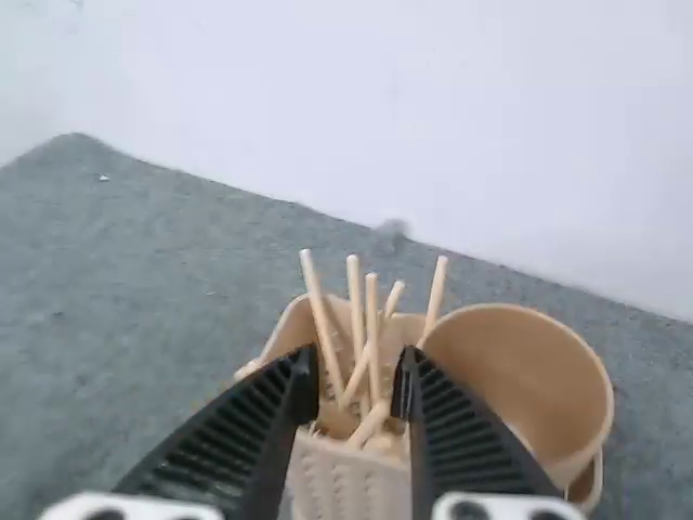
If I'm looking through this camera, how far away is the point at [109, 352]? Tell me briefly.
Maybe 422 mm.
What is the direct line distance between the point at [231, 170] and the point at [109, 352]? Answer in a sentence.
I get 256 mm.
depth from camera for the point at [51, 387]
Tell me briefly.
Looks like 405 mm.
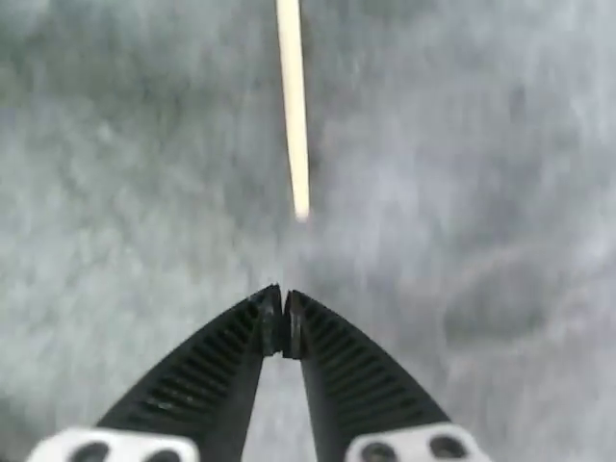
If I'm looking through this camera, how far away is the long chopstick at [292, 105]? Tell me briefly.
Maybe 138 mm.
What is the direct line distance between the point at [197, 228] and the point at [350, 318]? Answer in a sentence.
I get 69 mm.
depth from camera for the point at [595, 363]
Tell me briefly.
Looks like 188 mm.
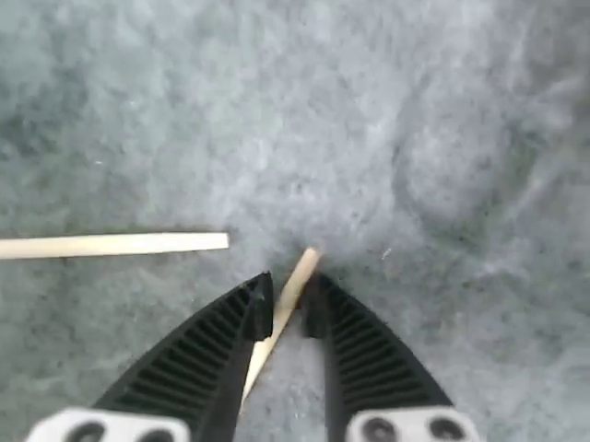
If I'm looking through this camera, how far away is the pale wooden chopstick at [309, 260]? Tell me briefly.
Maybe 129 mm.
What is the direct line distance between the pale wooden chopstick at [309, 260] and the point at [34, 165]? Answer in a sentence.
I get 92 mm.
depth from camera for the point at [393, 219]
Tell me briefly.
Looks like 123 mm.
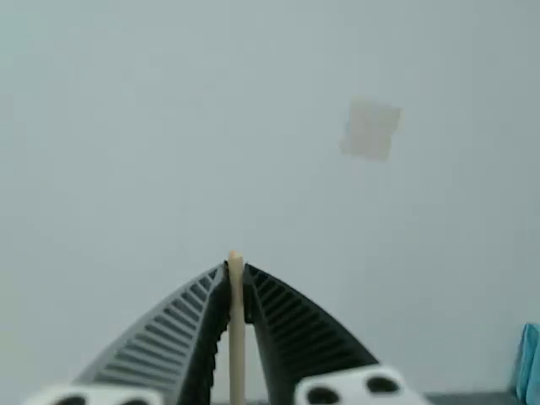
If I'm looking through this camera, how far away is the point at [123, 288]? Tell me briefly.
Maybe 402 mm.
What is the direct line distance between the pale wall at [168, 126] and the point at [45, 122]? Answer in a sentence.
I get 99 mm.
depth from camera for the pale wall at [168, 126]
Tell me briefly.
Looks like 339 mm.
